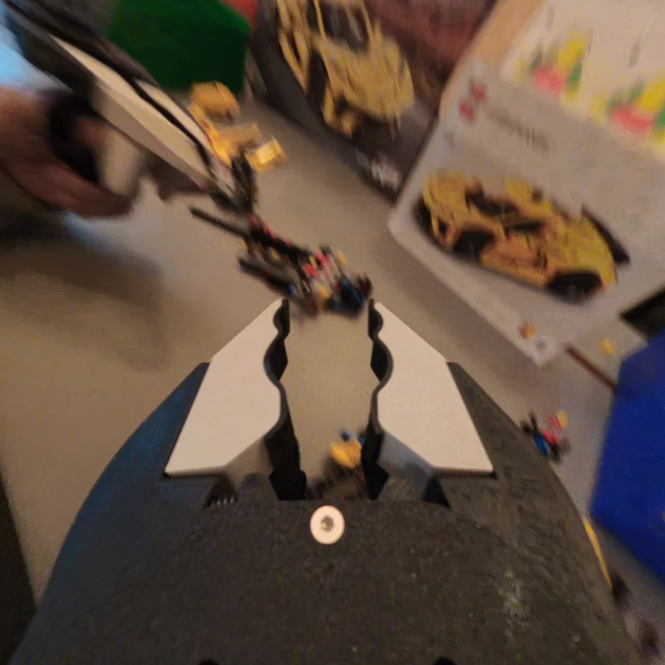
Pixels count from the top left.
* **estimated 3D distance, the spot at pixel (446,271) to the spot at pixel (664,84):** 23 cm
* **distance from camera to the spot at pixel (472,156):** 30 cm
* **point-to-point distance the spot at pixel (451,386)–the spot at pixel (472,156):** 32 cm
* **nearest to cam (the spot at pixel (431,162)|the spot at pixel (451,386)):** the spot at pixel (451,386)
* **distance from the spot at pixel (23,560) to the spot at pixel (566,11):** 59 cm
